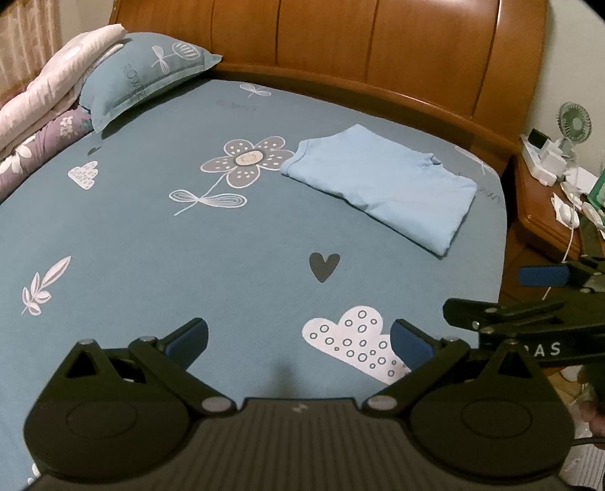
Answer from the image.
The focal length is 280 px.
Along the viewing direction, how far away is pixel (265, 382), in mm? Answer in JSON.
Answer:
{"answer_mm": 240}
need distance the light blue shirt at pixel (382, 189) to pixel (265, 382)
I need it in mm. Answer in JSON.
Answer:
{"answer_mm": 291}
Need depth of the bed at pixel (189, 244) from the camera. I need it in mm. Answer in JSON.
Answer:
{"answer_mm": 337}
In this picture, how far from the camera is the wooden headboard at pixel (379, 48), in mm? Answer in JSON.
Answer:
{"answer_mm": 483}
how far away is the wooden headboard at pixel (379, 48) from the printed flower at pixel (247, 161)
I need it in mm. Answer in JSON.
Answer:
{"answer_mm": 400}
